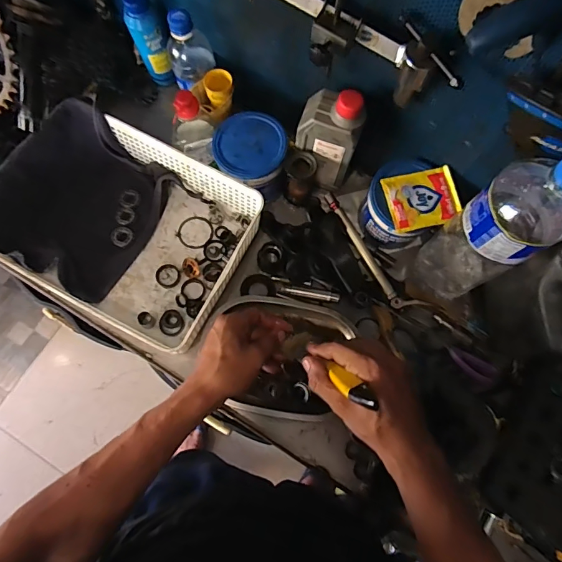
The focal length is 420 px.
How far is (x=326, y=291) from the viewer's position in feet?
1.991

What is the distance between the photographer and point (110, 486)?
385 mm

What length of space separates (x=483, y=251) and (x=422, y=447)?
0.695 ft

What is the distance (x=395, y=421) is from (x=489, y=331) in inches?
11.65

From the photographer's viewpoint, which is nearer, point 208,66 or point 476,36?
point 476,36

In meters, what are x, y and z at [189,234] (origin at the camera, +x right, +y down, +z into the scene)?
(-0.139, -0.070, 0.638)

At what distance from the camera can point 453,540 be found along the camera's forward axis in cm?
36.4

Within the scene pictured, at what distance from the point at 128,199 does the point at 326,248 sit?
308 millimetres

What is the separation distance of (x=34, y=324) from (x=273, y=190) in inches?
45.84

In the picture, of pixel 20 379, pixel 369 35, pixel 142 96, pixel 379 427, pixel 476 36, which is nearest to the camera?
pixel 476 36

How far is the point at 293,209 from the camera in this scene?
66.2cm

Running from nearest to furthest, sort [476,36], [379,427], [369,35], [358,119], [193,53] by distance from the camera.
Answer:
[476,36] → [379,427] → [369,35] → [358,119] → [193,53]

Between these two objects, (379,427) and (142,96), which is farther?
(142,96)

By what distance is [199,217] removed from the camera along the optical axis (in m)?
0.649

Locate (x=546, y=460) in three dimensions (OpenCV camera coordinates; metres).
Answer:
(0.322, 0.217, 0.511)

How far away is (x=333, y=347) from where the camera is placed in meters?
0.440

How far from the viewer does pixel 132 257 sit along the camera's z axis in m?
0.618

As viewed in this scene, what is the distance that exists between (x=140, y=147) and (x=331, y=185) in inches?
11.53

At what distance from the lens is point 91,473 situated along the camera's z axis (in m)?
0.387

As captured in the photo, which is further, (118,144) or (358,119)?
(118,144)

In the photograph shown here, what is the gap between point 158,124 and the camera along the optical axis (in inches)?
27.68

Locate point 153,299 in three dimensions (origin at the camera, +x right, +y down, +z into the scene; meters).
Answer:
(-0.183, 0.026, 0.606)

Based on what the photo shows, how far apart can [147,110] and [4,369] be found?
1.133m
